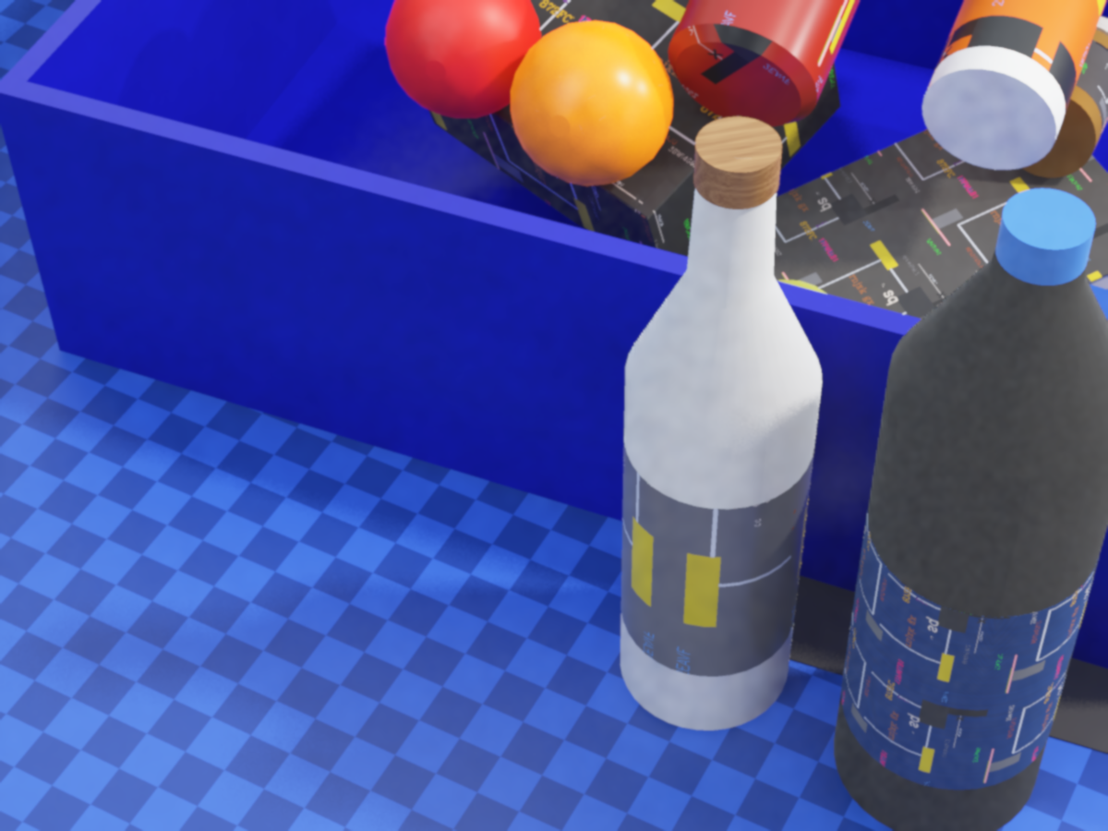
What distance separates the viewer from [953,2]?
120.2cm

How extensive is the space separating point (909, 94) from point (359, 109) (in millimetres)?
319

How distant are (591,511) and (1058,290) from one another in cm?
36.4

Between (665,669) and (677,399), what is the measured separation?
6.38 inches

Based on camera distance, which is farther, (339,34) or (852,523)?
(339,34)

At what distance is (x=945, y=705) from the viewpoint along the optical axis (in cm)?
82.0

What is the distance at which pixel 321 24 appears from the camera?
1259 mm

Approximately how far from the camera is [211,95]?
1151 millimetres

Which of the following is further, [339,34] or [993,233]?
[339,34]

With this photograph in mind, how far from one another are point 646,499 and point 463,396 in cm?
18.0

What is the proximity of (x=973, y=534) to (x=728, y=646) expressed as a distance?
0.168 m

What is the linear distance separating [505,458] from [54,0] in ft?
1.620

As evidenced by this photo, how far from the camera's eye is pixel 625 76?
3.213 ft

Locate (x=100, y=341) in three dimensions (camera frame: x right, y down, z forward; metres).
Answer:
(-0.231, -0.038, 1.075)

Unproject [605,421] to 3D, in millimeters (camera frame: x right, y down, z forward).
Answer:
(23, 3, 965)

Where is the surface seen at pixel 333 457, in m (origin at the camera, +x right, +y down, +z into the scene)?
(-0.109, 0.021, 1.043)

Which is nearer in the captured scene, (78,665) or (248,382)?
(78,665)

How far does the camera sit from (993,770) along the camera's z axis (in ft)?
2.796

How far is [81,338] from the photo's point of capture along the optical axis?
3.541ft

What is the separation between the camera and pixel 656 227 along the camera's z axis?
103.8cm

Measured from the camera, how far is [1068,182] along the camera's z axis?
1.055 m

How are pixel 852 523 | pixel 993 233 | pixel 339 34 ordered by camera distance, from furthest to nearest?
pixel 339 34 > pixel 993 233 > pixel 852 523

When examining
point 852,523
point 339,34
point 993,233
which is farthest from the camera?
point 339,34
